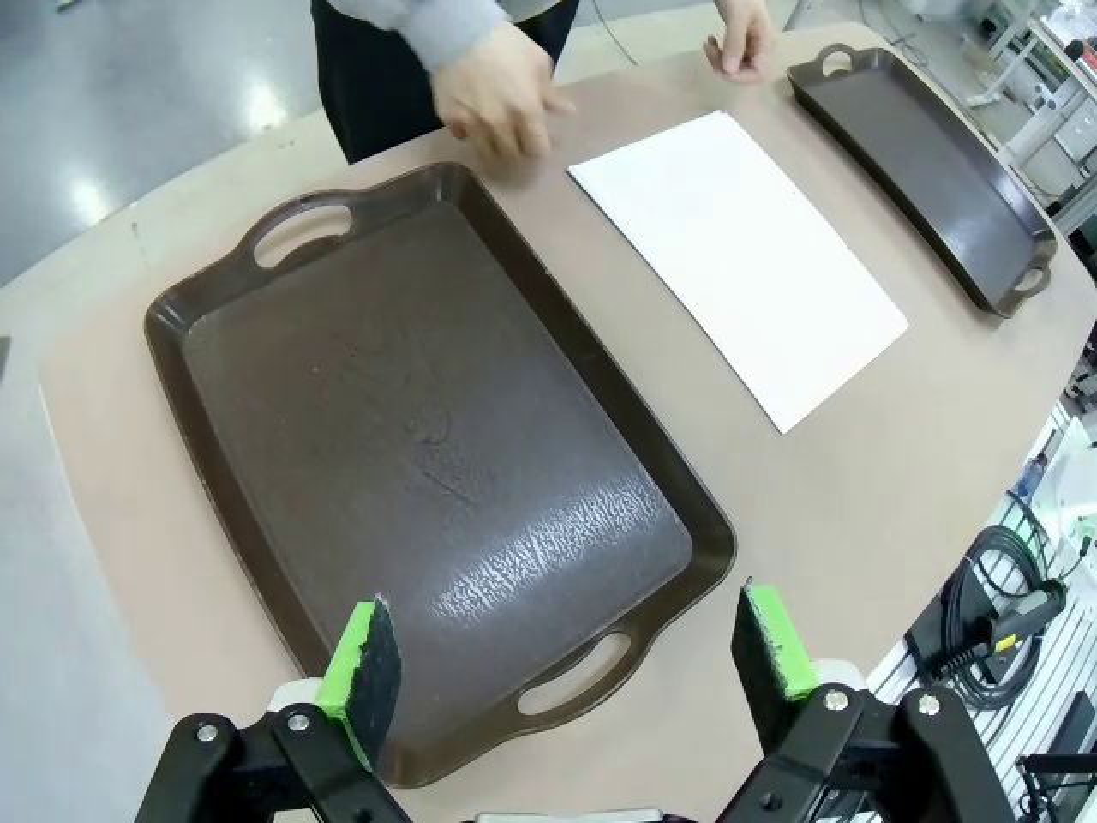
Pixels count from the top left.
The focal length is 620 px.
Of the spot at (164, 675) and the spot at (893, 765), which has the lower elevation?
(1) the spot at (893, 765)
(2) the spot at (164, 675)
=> (2) the spot at (164, 675)
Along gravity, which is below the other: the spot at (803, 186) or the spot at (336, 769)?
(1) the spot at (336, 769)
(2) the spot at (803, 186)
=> (2) the spot at (803, 186)
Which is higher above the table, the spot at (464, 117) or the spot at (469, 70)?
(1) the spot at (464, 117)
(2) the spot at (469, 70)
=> (2) the spot at (469, 70)
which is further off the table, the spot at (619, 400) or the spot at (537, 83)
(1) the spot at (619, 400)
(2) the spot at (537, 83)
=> (2) the spot at (537, 83)
